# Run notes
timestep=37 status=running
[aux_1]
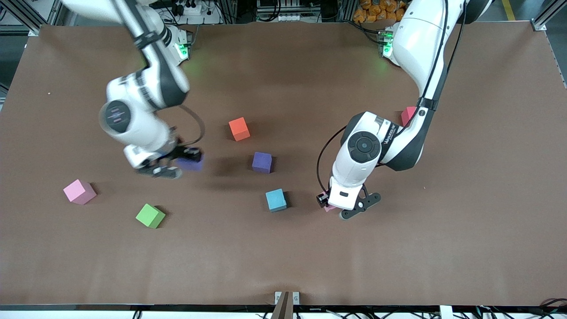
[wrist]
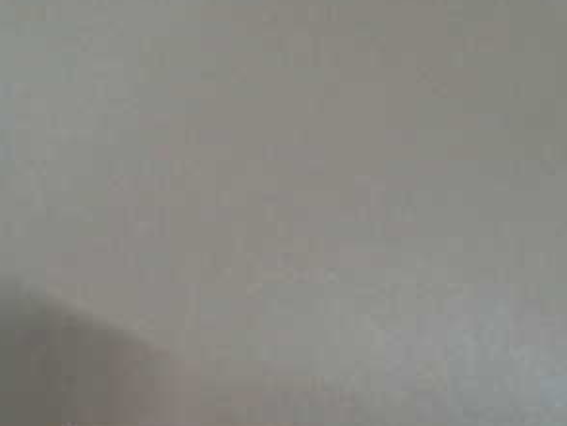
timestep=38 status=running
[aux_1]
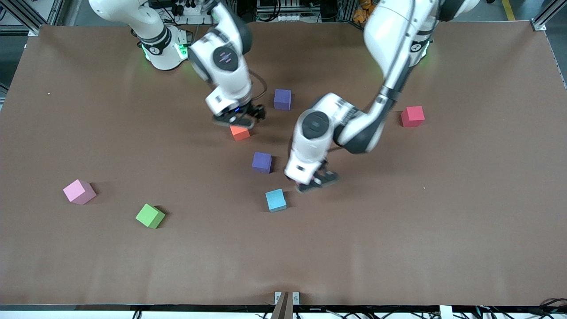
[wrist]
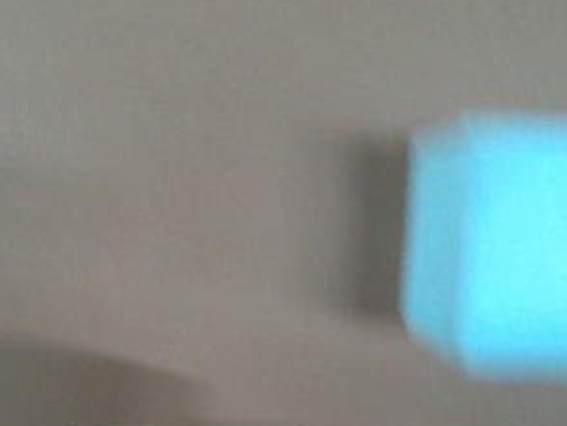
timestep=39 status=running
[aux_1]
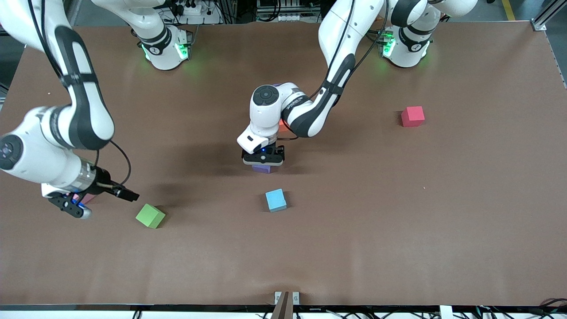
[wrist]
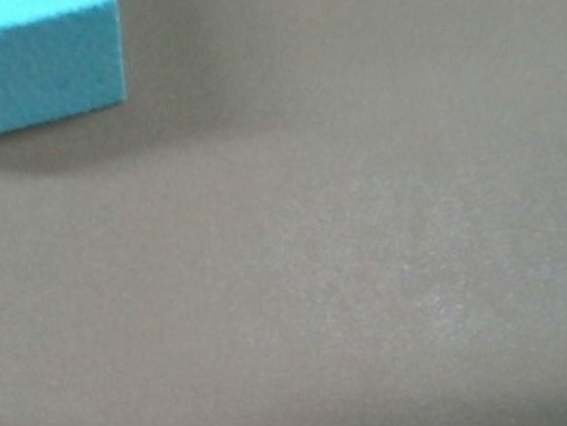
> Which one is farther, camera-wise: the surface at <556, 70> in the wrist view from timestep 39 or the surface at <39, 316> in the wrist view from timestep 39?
the surface at <556, 70> in the wrist view from timestep 39
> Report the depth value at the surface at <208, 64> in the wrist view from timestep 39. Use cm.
20.7cm
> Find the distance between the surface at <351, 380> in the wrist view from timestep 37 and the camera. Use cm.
28.3cm
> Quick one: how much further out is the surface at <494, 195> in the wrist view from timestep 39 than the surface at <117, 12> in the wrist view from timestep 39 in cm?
6.1cm
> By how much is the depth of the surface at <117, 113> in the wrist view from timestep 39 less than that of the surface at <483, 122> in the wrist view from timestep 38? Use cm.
5.7cm
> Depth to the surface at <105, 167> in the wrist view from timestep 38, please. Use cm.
24.5cm
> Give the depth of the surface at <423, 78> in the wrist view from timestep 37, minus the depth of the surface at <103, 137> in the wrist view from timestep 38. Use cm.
5.0cm
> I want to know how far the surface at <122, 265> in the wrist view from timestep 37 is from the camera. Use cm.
27.2cm
